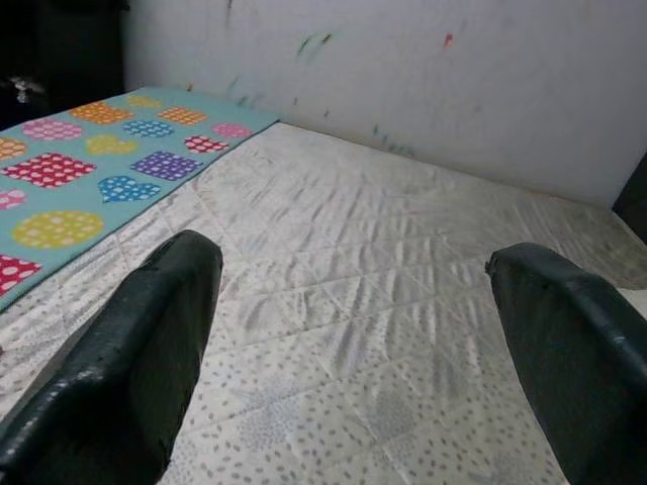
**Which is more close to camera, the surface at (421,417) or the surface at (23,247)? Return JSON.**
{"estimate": "surface at (421,417)"}

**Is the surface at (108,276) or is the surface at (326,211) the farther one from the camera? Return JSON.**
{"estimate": "surface at (326,211)"}

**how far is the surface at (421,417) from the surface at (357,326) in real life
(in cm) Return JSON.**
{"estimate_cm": 17.4}

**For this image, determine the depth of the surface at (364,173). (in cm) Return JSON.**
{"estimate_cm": 125.1}

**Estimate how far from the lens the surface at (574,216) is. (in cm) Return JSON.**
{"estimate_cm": 128.9}

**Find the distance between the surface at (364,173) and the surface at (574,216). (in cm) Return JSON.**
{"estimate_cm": 68.1}

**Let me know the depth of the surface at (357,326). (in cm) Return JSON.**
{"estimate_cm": 66.9}

